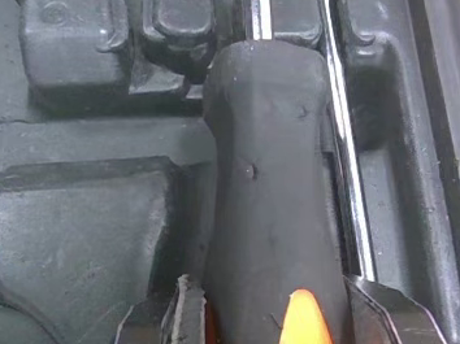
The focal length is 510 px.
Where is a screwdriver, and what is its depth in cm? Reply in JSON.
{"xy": [276, 291], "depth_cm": 8.0}
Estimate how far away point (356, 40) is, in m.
0.11
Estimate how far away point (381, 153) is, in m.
0.11
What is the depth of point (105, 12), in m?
0.11
